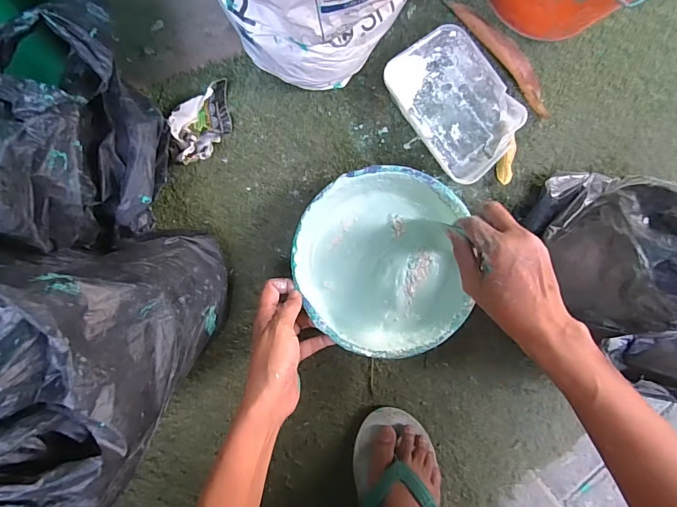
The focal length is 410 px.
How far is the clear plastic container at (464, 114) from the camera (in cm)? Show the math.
Edges: (410, 46), (498, 160)
Real size ~ 17.5 cm
Size in the image = sqrt((498 - 410)**2 + (160 - 46)**2) = 144 px
Depth = focal length * real size / size in the image = 410 * 17.5 / 144 = 49.8 cm
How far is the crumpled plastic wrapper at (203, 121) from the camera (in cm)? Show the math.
Edges: (225, 78), (175, 162)
Real size ~ 11.0 cm
Size in the image = sqrt((225 - 175)**2 + (162 - 78)**2) = 98 px
Depth = focal length * real size / size in the image = 410 * 11.0 / 98 = 46.0 cm
